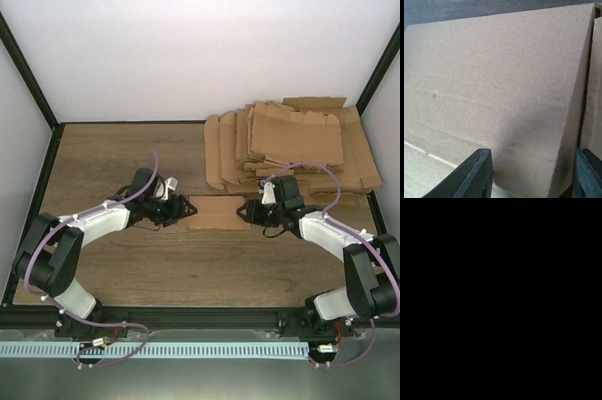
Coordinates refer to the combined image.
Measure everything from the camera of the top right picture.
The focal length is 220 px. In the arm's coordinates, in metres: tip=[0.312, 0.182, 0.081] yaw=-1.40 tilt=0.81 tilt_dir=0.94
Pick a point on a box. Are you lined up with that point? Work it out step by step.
Box: at (491, 75)
Spot straight below the gripper: (532, 161)
Offset right in the picture ≈ -0.029 m
Offset up in the picture ≈ 0.039 m
Picture right, in the arm's axes = (cos(yaw), sin(yaw)) = (cos(-1.40), sin(-1.40)) = (0.170, -0.985)
Picture up, in the arm's axes = (-sin(yaw), cos(yaw)) = (0.985, 0.170)
Move = offset right × picture right + offset up × picture up = -0.029 × (0.170, -0.985) + 0.039 × (0.985, 0.170) = (0.033, 0.035) m
New position = tip + move = (0.312, 0.182) + (0.033, 0.035) = (0.345, 0.217) m
Length of the move = √(0.033² + 0.035²) = 0.048 m
Lined up (within 0.02 m)? 0.048 ≥ 0.02, so no
